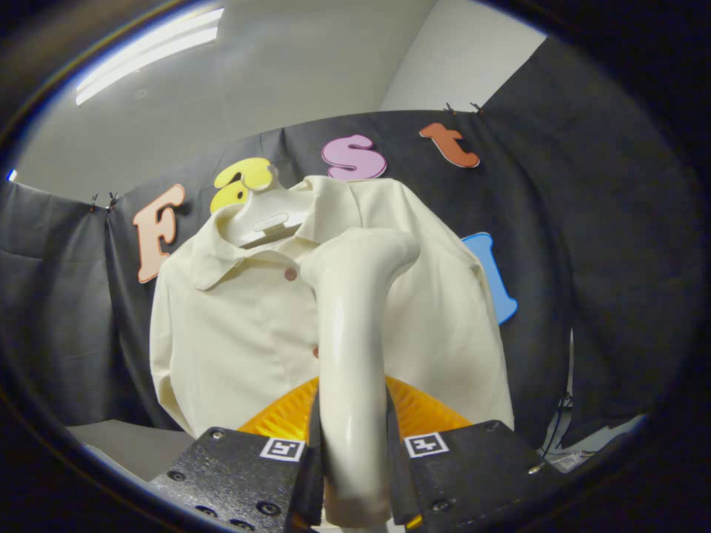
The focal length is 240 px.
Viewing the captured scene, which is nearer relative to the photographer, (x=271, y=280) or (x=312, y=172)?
(x=271, y=280)

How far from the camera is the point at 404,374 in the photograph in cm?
22.1

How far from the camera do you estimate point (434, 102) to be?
3.845 ft

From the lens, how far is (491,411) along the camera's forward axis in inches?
7.48

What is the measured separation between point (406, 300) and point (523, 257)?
1.882 feet

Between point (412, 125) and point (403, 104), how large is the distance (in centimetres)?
112.9

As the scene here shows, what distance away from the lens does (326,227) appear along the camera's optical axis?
27.5 cm

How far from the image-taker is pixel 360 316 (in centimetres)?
11.9

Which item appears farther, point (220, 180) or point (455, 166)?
point (455, 166)

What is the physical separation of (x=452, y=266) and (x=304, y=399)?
0.225 metres

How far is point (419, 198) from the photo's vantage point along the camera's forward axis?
26.41 inches

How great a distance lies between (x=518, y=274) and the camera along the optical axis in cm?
59.8

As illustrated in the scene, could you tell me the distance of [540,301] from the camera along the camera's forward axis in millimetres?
553

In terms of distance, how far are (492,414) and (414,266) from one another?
22.2 centimetres

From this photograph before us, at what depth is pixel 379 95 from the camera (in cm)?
171.8

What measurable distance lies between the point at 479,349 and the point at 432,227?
0.174 m

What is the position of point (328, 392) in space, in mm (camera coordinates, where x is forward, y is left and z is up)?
(99, 13, -67)

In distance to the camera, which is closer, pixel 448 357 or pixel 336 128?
pixel 448 357

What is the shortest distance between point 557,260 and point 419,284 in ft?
2.122

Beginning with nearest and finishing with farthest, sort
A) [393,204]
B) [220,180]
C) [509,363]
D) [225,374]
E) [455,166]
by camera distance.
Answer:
[225,374] < [393,204] < [509,363] < [220,180] < [455,166]

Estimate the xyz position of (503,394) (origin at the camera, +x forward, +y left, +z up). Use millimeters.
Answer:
(196, -165, -161)

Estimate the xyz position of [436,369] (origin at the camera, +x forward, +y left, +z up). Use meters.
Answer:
(0.223, -0.085, -0.123)

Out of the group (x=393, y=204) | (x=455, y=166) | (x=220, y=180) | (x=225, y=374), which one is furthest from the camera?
(x=455, y=166)
